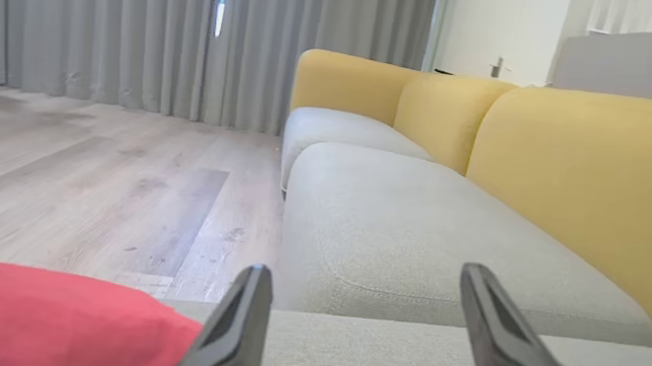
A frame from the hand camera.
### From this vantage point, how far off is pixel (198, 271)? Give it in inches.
51.5 in

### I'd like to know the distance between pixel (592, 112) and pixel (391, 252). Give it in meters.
0.713 m

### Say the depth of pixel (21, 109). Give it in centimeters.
289.3 cm

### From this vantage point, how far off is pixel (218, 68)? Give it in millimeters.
3625 mm

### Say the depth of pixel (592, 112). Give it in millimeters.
1107 mm

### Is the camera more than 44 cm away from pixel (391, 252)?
yep

